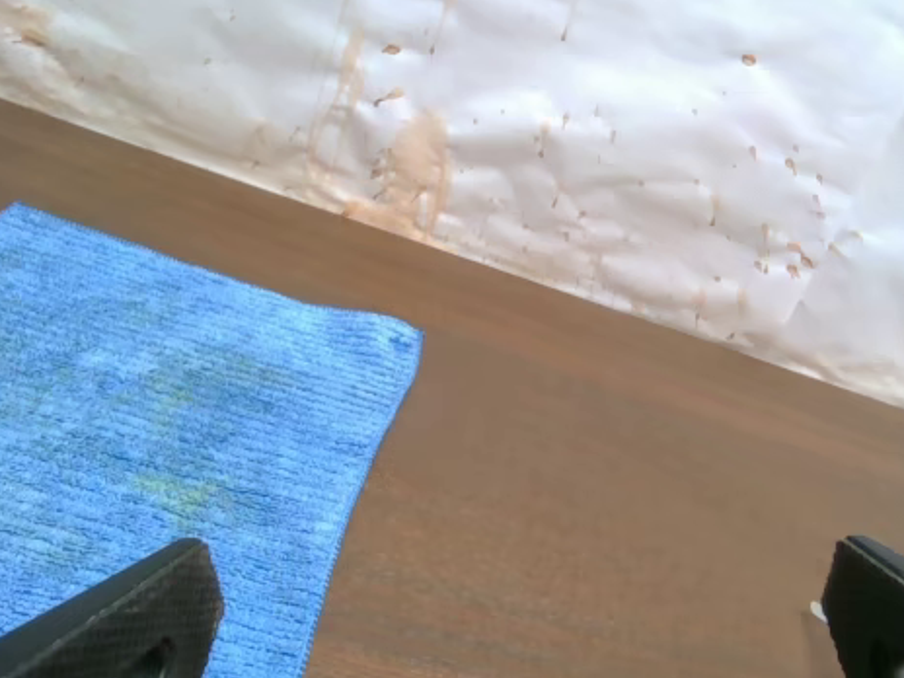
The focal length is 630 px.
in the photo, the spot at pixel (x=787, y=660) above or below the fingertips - Below.
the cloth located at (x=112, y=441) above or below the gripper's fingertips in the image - Above.
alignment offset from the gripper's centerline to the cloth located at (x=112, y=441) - 20 cm left and 10 cm down.
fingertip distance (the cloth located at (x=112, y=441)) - 27 cm.
